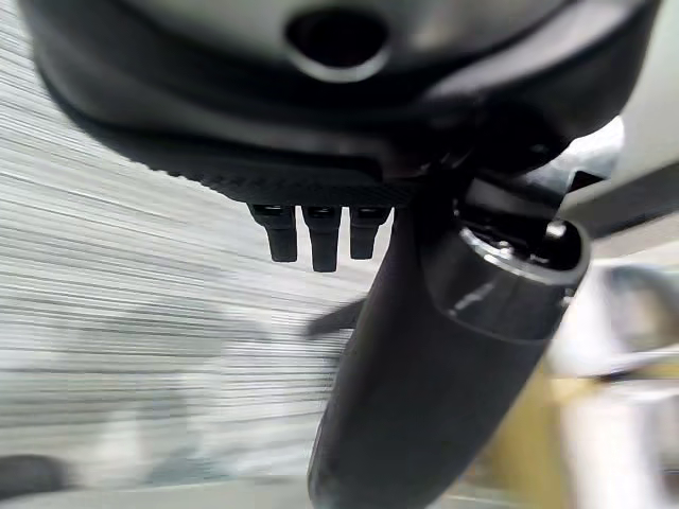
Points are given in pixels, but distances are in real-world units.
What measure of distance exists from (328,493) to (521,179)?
0.315 ft

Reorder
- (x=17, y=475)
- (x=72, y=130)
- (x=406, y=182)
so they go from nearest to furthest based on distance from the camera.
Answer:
(x=406, y=182)
(x=17, y=475)
(x=72, y=130)

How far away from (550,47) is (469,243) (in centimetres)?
2.8

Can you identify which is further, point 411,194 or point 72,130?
point 72,130

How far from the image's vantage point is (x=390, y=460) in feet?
0.244

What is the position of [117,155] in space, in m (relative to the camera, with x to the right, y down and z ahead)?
(-0.233, -0.112, 0.312)

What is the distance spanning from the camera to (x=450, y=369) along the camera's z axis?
0.061 metres

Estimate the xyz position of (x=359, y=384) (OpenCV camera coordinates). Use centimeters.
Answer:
(0.1, 2.6, 7.3)

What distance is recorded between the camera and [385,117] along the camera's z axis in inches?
1.88

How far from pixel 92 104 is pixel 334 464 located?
93 mm

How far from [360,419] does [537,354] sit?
4.1 centimetres

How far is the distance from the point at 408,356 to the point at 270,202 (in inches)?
1.98

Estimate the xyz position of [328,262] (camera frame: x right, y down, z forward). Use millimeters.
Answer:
(-17, -4, 200)

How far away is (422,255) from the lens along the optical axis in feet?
0.197

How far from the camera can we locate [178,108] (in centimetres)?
4.6

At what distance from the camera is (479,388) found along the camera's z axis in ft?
0.203

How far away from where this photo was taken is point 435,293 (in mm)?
58

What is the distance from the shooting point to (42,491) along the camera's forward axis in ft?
0.626

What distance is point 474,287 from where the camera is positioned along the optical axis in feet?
0.180

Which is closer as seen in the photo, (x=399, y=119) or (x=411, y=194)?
(x=399, y=119)

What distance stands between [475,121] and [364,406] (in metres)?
0.061

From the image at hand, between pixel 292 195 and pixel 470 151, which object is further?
pixel 292 195

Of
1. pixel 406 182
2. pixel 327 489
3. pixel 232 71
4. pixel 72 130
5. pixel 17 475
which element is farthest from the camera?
pixel 72 130
